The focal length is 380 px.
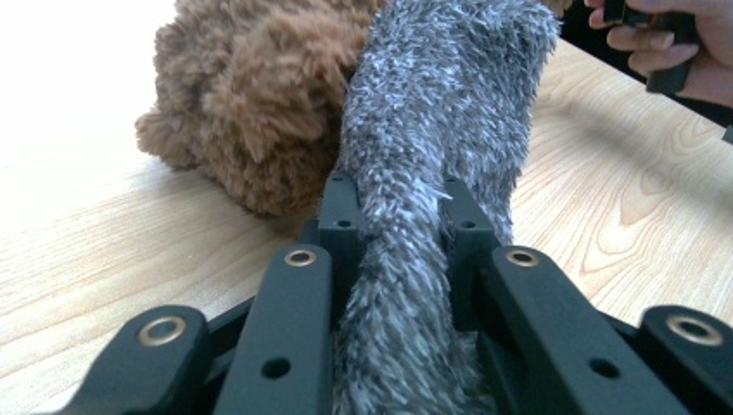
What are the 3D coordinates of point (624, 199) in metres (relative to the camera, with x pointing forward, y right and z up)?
(0.286, 0.198, 0.006)

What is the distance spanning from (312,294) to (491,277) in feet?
0.114

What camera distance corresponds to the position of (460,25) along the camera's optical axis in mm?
105

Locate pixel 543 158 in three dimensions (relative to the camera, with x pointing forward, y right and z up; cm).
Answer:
(30.0, 14.2, 4.0)

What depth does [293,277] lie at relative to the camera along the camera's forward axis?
0.226 ft

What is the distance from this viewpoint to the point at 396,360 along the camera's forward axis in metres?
0.069

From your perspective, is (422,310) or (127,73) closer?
(422,310)

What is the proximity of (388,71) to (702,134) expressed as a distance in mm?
460

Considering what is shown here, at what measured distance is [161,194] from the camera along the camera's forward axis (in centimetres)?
20.0

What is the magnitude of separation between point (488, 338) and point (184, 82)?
6.30 inches

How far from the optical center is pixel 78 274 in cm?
16.3

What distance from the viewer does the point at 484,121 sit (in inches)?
4.22

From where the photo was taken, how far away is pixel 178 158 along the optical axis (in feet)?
0.633

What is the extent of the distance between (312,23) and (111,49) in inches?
8.96

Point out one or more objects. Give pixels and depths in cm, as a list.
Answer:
- grey shaggy cloth (433,173): 9.1 cm

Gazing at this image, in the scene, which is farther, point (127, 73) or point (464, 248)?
point (127, 73)

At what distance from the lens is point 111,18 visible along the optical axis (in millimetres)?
305

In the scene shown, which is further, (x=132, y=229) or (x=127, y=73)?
(x=127, y=73)
